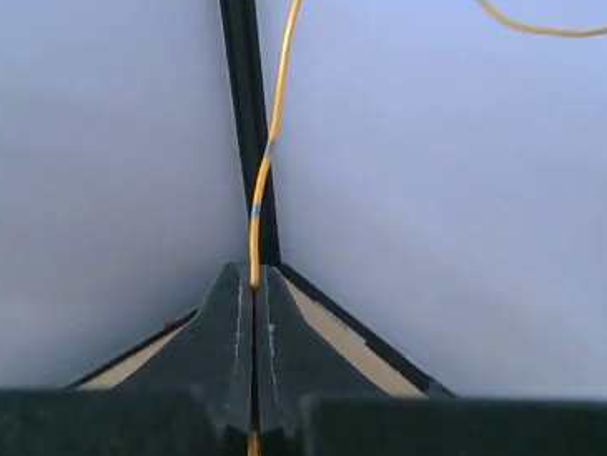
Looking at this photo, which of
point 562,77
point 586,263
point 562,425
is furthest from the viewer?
point 586,263

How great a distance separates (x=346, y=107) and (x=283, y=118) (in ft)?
0.41

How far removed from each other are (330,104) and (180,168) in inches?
8.41

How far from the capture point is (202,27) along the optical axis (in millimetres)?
694

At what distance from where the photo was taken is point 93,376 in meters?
0.81

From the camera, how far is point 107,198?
726mm

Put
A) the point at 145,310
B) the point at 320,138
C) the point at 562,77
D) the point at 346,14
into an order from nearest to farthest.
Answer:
the point at 562,77, the point at 346,14, the point at 320,138, the point at 145,310

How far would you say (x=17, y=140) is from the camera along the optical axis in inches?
24.56

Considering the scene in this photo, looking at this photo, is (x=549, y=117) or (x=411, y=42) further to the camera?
(x=411, y=42)

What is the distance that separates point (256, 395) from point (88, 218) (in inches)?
27.08

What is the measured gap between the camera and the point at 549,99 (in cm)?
46.3

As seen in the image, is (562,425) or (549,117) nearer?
(562,425)

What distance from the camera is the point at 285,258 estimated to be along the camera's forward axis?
0.93 meters

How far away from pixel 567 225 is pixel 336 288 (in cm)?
38.9

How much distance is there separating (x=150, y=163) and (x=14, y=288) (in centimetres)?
20.6

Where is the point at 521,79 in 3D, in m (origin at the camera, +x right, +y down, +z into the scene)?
(0.160, -0.109, 0.473)

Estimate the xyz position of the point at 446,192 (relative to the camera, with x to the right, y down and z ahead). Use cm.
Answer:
(13.2, -3.3, 59.7)

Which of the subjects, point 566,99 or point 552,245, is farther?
point 552,245

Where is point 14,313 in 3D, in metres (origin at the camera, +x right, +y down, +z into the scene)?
(-0.327, 0.097, 0.721)

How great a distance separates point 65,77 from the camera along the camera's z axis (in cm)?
62.4

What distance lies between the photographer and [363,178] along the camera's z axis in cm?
68.6

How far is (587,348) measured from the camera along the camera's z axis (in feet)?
1.83

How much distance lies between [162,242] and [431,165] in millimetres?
374
